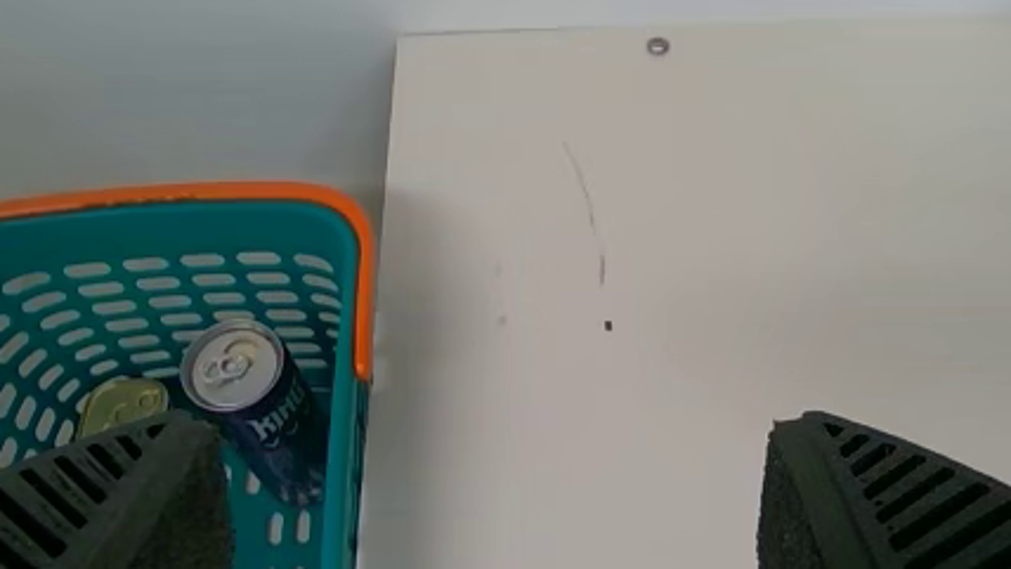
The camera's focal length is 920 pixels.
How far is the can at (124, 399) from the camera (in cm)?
59.9
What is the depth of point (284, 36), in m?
0.606
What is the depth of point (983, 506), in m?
0.094
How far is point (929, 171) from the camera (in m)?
0.545
